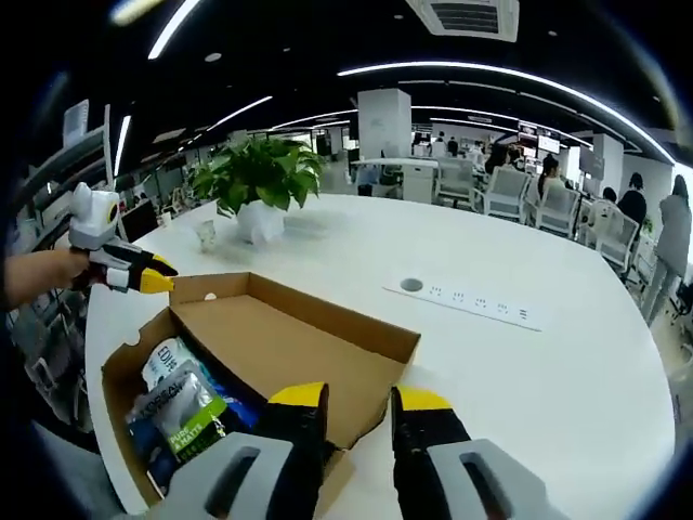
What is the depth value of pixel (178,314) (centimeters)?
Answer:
~22 cm
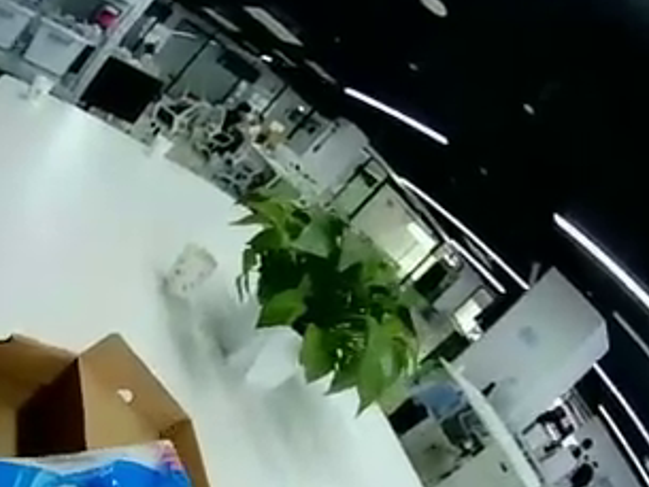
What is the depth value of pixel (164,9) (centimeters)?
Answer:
~566 cm
